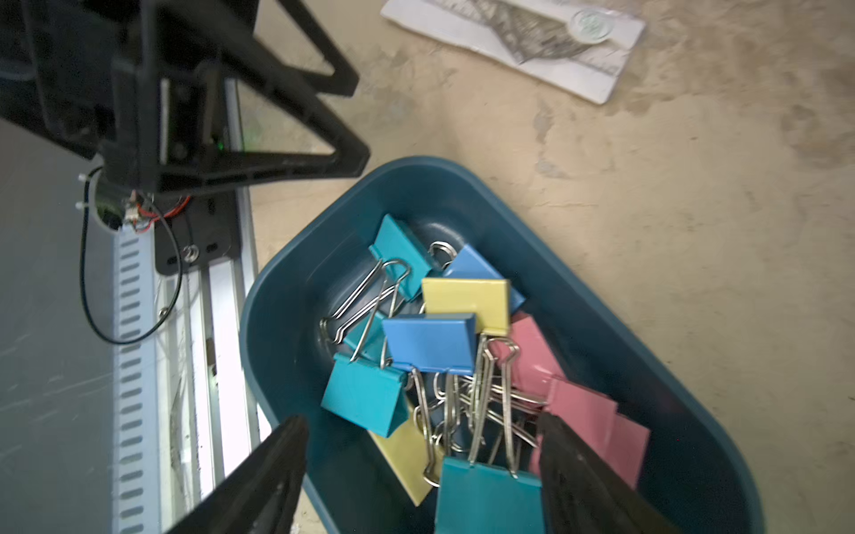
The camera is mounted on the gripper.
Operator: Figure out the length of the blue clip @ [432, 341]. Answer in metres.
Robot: Approximately 0.051 metres.
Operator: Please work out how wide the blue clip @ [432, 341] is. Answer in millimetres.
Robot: Approximately 34 millimetres.
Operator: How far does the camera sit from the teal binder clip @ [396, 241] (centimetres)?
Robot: Approximately 20.9 centimetres.
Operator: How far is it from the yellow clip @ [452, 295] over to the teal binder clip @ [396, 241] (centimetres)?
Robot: Approximately 5.6 centimetres.
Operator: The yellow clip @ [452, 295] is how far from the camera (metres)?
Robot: Approximately 0.180 metres.
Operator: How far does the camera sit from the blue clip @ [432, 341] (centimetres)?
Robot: Approximately 16.9 centimetres.
